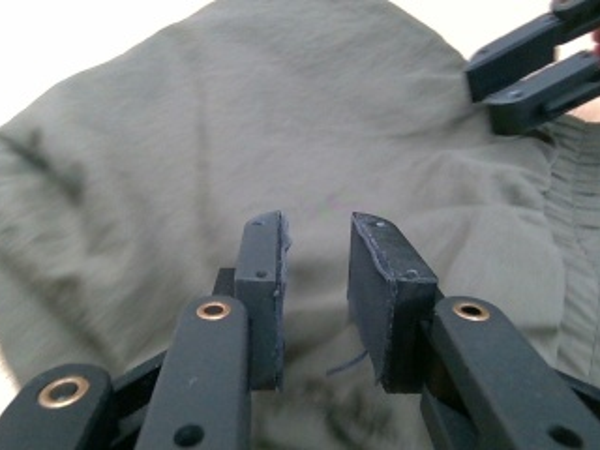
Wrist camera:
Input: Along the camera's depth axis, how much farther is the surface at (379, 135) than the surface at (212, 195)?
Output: About 3.0 cm
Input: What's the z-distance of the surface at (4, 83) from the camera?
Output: About 20.1 cm
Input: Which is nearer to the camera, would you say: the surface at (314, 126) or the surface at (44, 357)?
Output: The surface at (44, 357)
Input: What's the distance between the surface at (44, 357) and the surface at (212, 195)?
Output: About 8.1 cm
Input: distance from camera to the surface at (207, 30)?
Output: About 21.1 cm
